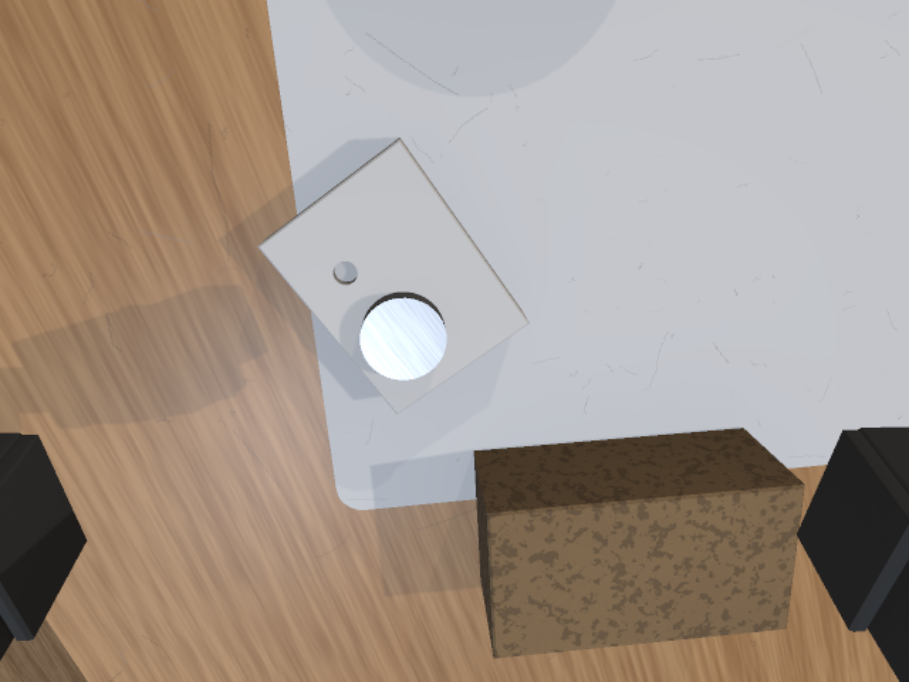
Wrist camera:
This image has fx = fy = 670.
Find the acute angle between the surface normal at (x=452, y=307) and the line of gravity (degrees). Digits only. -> 0
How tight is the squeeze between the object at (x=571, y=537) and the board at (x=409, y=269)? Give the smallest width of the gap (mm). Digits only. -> 31
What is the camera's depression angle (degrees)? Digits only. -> 71
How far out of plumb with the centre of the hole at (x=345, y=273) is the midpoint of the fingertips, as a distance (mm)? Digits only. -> 22
